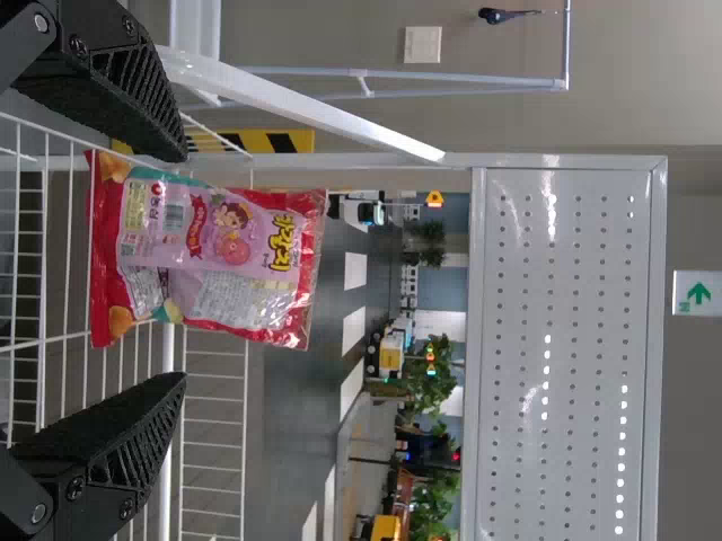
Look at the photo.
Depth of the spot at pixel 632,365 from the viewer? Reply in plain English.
44.4 centimeters.
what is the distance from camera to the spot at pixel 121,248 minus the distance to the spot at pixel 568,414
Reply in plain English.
Roughly -6.9 centimeters.
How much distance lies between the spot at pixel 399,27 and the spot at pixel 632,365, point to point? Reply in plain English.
Looks like 138.0 centimeters.
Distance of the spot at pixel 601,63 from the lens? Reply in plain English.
That's 136.3 centimeters.
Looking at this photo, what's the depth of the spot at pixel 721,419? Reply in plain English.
Its depth is about 212.8 centimeters.
